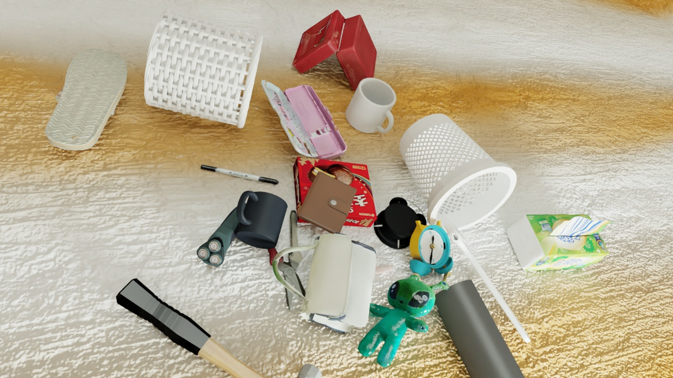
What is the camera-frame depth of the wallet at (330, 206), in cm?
91.7
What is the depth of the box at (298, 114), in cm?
103.9
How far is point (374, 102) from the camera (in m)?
1.065
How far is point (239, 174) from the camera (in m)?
0.930
